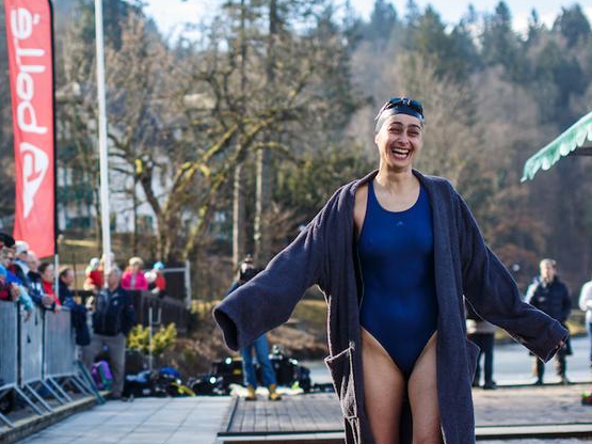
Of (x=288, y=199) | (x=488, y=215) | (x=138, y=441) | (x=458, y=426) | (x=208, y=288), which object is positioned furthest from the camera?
(x=488, y=215)

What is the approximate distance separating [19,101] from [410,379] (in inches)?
589

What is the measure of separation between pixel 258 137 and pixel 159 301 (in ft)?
50.4

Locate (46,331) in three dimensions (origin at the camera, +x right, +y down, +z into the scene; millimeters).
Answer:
(-3171, 1388, 15608)

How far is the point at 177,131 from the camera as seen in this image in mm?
42994

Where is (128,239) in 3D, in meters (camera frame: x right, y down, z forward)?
(-5.97, 0.62, 44.02)

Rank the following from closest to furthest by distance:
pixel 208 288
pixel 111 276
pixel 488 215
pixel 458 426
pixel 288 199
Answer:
pixel 458 426, pixel 111 276, pixel 208 288, pixel 288 199, pixel 488 215

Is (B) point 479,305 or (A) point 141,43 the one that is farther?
(A) point 141,43

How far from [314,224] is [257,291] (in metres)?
0.43

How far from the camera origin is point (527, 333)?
5187mm

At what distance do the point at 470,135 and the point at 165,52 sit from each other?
2929cm

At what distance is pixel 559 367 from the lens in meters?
21.6

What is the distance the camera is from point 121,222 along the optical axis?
67663mm

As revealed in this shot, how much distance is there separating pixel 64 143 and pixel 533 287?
24895mm

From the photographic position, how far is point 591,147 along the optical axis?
1097cm

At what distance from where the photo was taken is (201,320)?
112ft

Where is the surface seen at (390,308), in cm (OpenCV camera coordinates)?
(38, 35, 499)

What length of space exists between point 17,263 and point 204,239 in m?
25.9

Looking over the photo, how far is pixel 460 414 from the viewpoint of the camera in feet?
15.9

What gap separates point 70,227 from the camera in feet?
205

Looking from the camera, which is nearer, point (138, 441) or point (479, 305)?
point (479, 305)

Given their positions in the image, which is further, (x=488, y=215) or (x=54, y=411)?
(x=488, y=215)

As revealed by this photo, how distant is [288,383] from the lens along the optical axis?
2120cm
